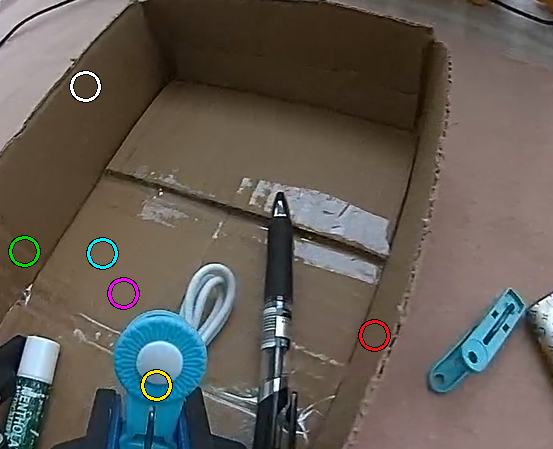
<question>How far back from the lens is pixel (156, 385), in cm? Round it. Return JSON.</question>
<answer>{"estimate_cm": 10}</answer>
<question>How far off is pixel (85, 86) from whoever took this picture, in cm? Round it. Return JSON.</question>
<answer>{"estimate_cm": 22}</answer>
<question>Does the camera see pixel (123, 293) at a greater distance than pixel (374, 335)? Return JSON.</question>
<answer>{"estimate": true}</answer>
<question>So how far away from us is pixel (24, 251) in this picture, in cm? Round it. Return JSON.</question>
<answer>{"estimate_cm": 20}</answer>
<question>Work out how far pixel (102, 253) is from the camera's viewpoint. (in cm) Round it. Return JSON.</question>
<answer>{"estimate_cm": 22}</answer>
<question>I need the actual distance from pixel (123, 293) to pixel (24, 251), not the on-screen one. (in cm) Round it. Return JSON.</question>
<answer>{"estimate_cm": 5}</answer>
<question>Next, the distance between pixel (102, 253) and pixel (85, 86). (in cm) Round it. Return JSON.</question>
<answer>{"estimate_cm": 9}</answer>
